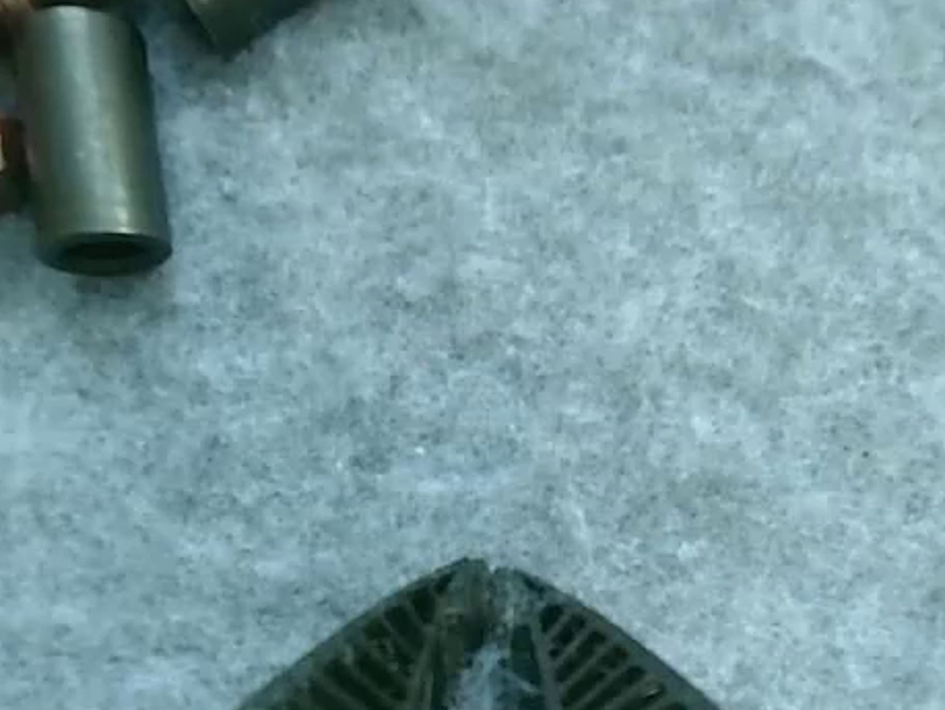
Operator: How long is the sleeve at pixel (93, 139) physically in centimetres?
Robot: 3.8
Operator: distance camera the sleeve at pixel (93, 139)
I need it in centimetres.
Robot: 13.2
